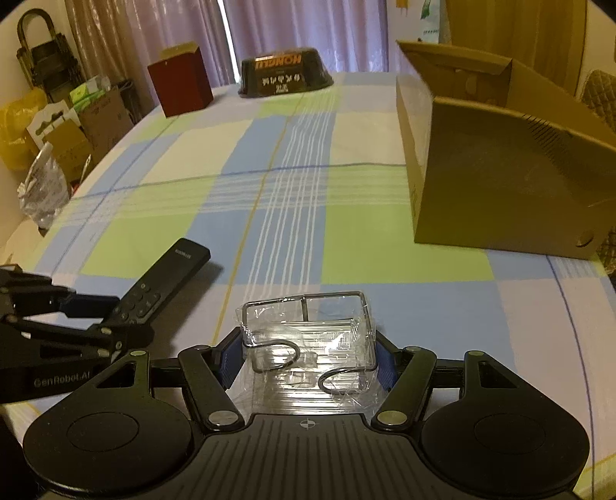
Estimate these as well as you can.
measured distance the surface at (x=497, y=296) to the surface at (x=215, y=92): 742 mm
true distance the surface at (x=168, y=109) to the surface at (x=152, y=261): 469 mm
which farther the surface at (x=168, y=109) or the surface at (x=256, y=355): The surface at (x=168, y=109)
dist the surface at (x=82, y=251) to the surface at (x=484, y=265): 456 mm
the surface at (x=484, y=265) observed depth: 212 mm
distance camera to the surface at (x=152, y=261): 264 mm
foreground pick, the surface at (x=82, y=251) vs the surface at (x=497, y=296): The surface at (x=497, y=296)
